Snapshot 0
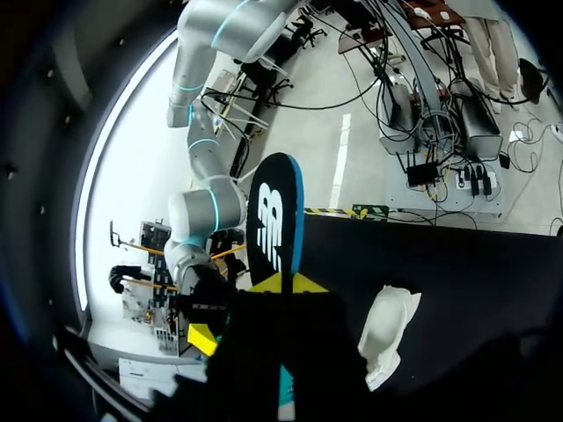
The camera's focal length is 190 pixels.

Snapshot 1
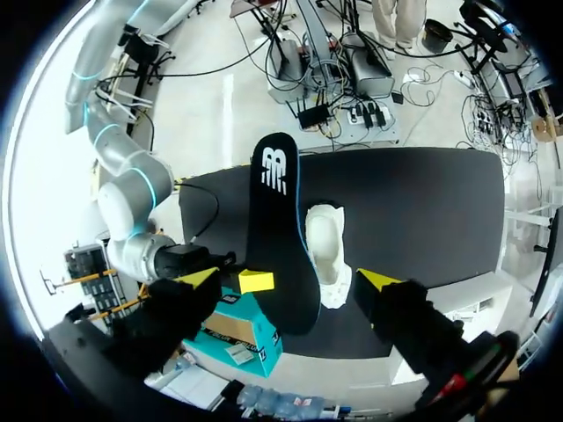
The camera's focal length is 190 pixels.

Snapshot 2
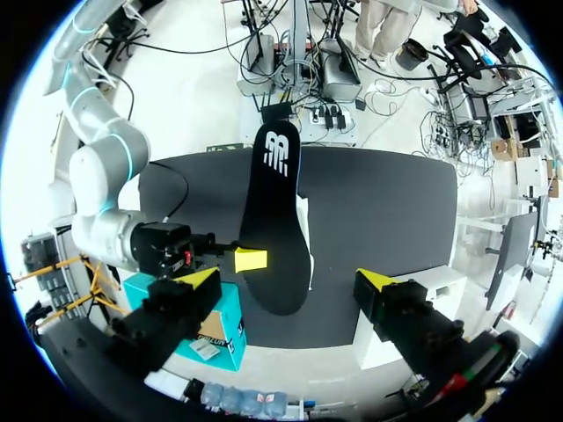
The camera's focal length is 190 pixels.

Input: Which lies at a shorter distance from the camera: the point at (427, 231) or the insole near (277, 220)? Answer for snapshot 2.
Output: I'd say the insole near (277, 220).
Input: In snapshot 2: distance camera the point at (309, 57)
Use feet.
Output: The camera is 2.9 feet from the point at (309, 57).
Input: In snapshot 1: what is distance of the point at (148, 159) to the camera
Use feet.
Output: It's roughly 0.9 feet from the lens.
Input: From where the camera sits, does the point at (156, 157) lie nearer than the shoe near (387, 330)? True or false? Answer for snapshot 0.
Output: false
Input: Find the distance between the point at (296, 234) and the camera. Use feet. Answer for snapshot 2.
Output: Looks like 0.7 feet.
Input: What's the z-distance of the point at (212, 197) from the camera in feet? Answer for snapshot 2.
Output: 1.7 feet.
